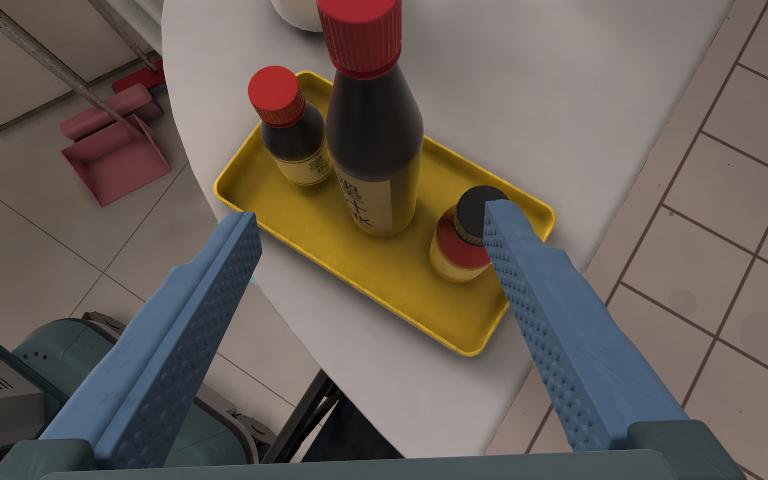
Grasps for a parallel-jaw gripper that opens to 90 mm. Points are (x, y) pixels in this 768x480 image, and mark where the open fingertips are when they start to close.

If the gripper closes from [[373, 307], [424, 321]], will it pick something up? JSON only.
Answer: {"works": false, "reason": "too_narrow"}

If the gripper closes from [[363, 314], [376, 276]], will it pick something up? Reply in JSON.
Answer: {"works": true}

